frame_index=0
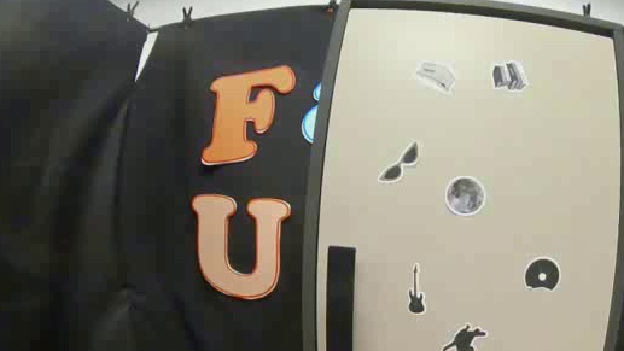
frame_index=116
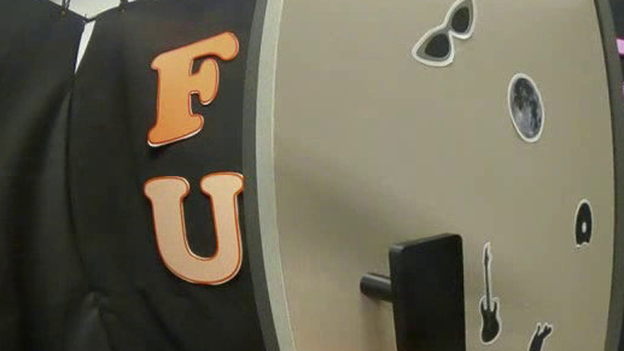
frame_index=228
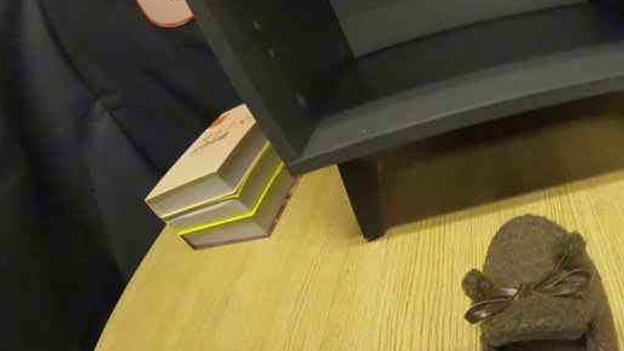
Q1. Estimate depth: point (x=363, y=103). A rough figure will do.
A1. Around 34 centimetres.

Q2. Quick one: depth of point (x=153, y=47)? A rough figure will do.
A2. The camera is 86 centimetres from point (x=153, y=47).

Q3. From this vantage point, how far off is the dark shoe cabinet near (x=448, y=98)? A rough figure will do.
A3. 27 centimetres or so.

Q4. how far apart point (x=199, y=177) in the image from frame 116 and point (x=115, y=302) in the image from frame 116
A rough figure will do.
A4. roughly 47 centimetres

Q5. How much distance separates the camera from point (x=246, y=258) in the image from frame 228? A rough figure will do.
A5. 45 centimetres, roughly.

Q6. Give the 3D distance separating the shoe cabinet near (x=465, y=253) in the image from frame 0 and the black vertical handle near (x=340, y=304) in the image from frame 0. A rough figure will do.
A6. Close to 14 centimetres.

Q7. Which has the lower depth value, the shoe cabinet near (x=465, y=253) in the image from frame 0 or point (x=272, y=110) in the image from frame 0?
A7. Should be the shoe cabinet near (x=465, y=253) in the image from frame 0.

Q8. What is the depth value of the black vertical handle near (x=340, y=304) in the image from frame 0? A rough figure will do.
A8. 38 centimetres.

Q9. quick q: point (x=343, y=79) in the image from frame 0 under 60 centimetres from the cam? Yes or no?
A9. Yes

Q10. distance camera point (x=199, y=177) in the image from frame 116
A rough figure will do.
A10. The depth is 92 centimetres.

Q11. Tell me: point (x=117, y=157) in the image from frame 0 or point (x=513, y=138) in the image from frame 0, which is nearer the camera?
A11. The closer one is point (x=513, y=138) in the image from frame 0.

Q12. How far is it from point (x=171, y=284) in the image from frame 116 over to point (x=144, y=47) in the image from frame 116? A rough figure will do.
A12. Approximately 72 centimetres.

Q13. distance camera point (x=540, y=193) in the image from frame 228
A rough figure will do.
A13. Looks like 29 centimetres.

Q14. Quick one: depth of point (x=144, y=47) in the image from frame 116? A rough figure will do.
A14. I'd say 100 centimetres.

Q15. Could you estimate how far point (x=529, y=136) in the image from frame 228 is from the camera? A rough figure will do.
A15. 36 centimetres, roughly.

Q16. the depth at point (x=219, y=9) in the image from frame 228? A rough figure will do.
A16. About 27 centimetres.

